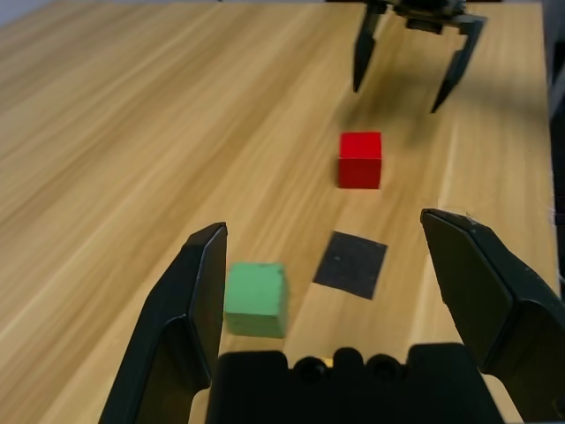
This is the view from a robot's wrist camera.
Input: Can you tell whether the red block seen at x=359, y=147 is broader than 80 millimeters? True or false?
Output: False.
